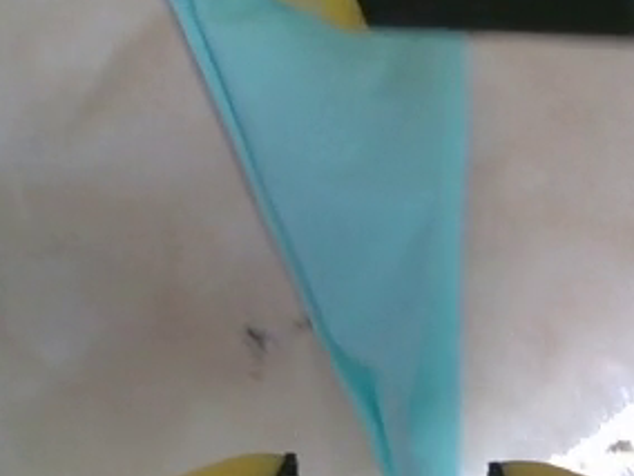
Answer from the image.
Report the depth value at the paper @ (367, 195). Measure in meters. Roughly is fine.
approx. 0.14 meters
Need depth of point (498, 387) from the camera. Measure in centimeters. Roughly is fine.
approx. 14 centimeters
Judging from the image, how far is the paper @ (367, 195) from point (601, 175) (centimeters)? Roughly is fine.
approx. 4 centimeters
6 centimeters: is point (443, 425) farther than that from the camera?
yes
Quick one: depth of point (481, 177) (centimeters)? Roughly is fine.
approx. 14 centimeters
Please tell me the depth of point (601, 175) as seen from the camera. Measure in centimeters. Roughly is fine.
approx. 14 centimeters
